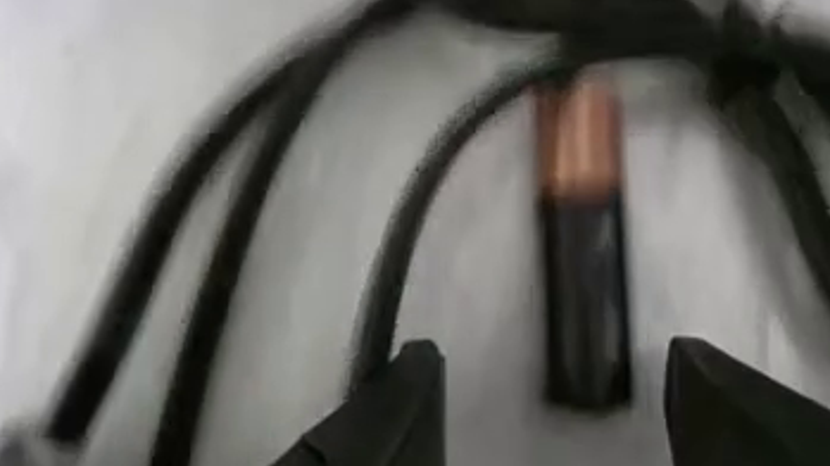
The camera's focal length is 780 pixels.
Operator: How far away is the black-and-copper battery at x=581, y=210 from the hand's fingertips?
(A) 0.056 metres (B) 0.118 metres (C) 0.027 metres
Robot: C
